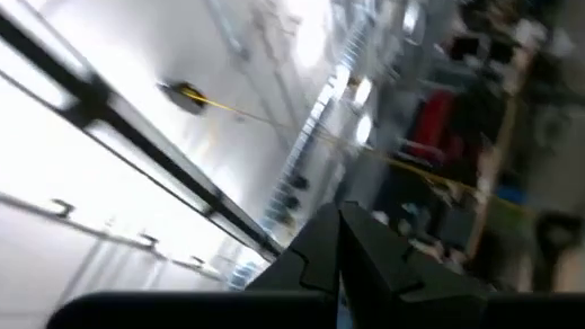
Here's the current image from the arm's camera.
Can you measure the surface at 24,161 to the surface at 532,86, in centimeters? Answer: 328.7 centimeters
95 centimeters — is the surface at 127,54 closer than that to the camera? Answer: no
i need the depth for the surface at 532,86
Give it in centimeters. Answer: 256.0 centimeters
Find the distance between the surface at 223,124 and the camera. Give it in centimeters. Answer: 308.1 centimeters
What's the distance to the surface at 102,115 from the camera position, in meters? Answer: 1.411 meters
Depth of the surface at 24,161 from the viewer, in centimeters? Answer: 197.5 centimeters
